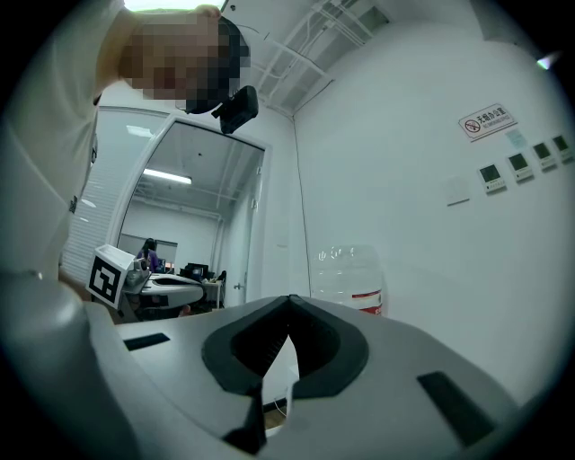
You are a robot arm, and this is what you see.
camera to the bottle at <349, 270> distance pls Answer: 38.0 cm
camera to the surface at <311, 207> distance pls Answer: 93.5 cm
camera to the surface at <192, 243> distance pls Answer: 373.2 cm
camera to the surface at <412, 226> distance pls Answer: 40.9 cm
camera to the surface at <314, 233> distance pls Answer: 86.2 cm
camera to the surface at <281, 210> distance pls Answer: 111.5 cm
